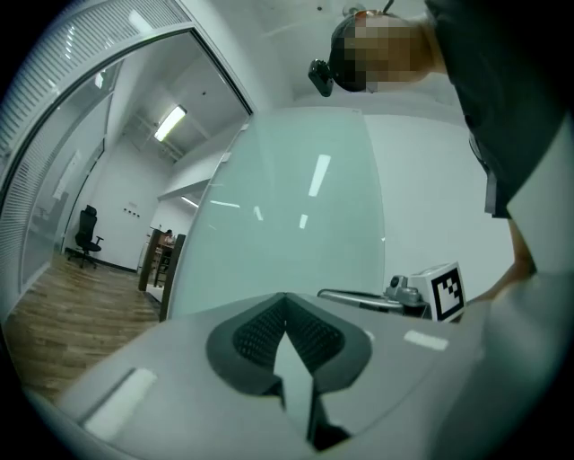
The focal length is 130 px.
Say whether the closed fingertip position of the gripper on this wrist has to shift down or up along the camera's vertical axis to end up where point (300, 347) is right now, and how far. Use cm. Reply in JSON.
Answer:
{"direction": "down", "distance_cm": 3.2}

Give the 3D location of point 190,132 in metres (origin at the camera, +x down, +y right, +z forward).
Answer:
(-1.760, -1.755, 1.878)

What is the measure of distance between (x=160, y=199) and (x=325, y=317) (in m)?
3.420

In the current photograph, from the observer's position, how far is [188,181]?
1.695m

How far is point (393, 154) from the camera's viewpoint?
1.747ft

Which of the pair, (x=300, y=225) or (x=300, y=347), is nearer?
(x=300, y=347)

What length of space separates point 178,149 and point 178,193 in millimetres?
1224

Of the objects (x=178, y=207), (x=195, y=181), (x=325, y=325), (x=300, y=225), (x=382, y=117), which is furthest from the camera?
(x=178, y=207)

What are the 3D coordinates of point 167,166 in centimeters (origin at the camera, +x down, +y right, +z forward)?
(-133.2, -257.5, 223.0)

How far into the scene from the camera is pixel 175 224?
104.43 inches

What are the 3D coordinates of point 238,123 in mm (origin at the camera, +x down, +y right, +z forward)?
(-1673, -764, 1786)

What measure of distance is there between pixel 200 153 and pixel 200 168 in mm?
523

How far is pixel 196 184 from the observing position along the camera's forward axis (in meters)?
1.567

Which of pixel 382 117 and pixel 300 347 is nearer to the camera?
pixel 300 347

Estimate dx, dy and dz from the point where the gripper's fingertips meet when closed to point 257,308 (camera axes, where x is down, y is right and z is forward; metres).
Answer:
(-0.002, -0.026, -0.032)

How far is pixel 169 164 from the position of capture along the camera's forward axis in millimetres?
2258

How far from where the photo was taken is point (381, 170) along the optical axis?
54.7 centimetres

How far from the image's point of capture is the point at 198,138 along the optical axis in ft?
6.605

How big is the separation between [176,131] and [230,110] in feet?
4.107

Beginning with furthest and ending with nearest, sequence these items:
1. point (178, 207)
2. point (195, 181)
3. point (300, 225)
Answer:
1. point (178, 207)
2. point (195, 181)
3. point (300, 225)

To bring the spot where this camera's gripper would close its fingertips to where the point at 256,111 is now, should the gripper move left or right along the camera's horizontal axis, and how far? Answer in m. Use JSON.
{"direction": "left", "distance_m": 0.211}

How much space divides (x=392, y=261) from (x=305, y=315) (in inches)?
20.41

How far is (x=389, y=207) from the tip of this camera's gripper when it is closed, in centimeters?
58.2

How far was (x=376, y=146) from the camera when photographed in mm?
603

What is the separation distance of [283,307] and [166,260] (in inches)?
120.45

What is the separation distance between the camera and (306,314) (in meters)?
0.077

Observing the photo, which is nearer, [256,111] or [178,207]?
[256,111]
